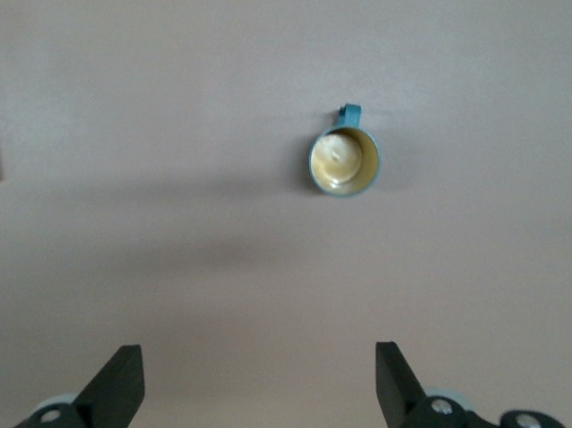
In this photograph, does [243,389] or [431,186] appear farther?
[243,389]

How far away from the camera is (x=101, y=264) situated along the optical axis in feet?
1.902

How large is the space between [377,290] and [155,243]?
0.329 meters

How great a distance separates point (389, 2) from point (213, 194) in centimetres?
34.6

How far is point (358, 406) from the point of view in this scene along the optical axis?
61.7 cm

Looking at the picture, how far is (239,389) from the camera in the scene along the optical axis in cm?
61.5

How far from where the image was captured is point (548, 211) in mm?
552

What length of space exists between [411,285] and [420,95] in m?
0.268

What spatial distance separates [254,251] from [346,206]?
0.479ft

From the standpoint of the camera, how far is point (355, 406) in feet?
2.023

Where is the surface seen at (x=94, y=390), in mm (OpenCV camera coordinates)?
(-57, 52, 117)

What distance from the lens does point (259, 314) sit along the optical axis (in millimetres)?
590

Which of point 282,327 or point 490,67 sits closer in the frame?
point 490,67

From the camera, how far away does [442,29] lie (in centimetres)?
50.7

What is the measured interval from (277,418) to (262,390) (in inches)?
2.11

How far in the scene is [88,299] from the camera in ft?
1.939

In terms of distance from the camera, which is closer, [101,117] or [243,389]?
[101,117]

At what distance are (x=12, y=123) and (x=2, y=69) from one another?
0.071 meters

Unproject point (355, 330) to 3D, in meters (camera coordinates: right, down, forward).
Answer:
(0.103, 0.174, 0.592)

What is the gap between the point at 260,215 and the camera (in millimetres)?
561

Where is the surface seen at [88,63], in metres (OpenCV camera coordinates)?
(-0.266, -0.202, 0.524)
